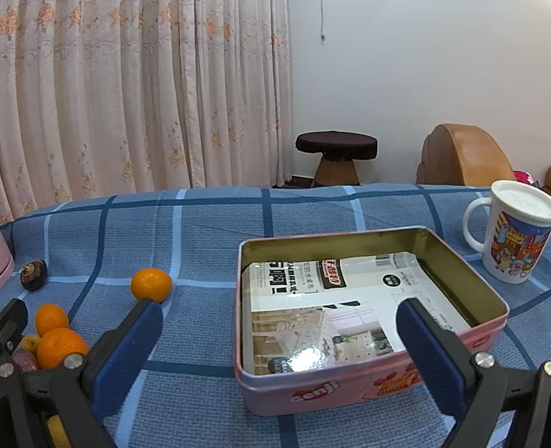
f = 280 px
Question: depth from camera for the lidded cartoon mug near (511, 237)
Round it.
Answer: 0.2 metres

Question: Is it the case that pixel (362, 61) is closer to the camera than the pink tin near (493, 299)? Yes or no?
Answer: No

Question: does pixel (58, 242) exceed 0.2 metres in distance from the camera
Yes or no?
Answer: Yes

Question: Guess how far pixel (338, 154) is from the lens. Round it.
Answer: 2.0 metres

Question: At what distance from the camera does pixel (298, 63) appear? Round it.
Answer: 2.3 metres

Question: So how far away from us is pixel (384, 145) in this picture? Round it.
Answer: 2.3 metres

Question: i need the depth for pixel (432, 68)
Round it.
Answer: 1.8 metres

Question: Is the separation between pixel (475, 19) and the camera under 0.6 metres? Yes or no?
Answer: No

